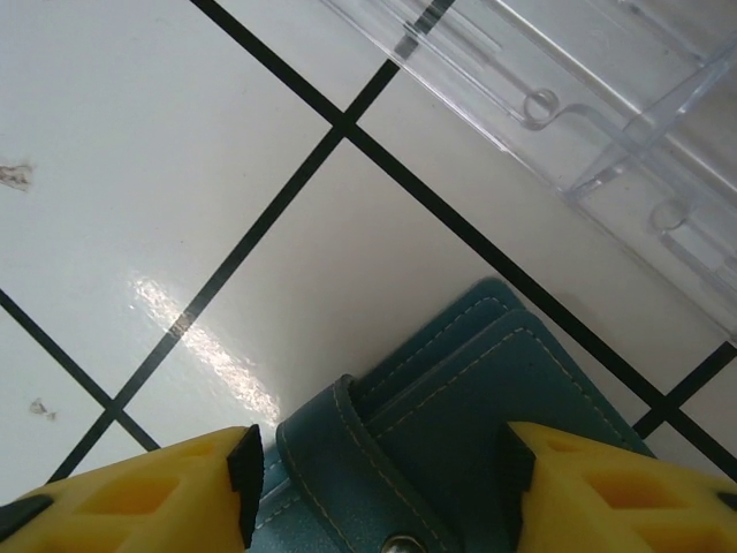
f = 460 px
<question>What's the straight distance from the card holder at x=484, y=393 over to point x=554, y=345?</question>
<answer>1.8 cm</answer>
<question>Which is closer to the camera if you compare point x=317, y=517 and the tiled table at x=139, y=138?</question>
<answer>point x=317, y=517</answer>
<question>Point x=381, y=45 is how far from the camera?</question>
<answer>10.7 cm</answer>
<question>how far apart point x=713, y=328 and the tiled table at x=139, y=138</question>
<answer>14.7 cm</answer>
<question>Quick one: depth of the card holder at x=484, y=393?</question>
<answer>9.4 cm</answer>
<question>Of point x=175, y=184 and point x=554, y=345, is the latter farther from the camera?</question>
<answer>nope</answer>
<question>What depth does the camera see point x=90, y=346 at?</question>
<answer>12.6 cm</answer>
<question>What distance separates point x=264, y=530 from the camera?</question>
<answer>9.7 cm</answer>
